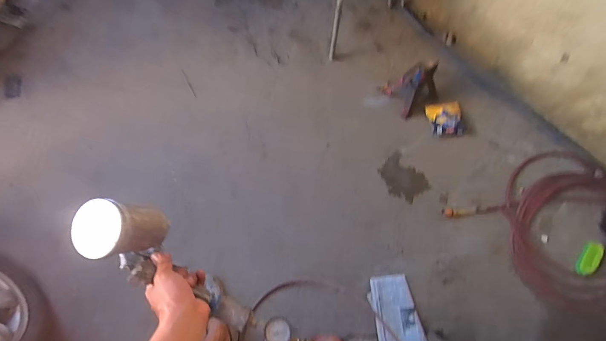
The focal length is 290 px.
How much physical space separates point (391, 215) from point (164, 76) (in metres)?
1.139

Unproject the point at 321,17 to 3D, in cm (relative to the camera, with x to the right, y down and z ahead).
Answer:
(8.4, -68.1, 128.8)

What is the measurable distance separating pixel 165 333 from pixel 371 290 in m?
0.936

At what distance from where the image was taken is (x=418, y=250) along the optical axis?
3.801 ft

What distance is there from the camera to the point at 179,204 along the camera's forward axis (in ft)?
4.017

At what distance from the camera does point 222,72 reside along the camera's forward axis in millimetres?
1261

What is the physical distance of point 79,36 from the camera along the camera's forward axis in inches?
51.93

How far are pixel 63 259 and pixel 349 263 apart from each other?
3.828 ft

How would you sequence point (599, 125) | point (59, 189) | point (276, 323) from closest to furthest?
1. point (276, 323)
2. point (599, 125)
3. point (59, 189)

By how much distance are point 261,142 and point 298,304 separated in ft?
2.199

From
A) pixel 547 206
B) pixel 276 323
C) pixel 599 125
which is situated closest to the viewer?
pixel 276 323

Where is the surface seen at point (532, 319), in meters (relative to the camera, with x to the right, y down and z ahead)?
(0.829, 0.537, 1.047)

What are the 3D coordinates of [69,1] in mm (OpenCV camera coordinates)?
(-1107, -802, 1372)

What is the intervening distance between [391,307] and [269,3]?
54.85 inches

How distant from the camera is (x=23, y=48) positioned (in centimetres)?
133.2

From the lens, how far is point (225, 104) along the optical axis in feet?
4.096

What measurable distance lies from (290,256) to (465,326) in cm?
70.9

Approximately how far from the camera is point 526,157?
1.137 metres

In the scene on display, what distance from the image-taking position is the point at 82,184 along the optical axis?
4.101 ft

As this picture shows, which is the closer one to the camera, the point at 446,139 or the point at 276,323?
the point at 276,323

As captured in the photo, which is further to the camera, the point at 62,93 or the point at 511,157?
the point at 62,93

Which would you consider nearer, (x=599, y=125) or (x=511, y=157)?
(x=599, y=125)

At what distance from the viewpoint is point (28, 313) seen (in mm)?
1075
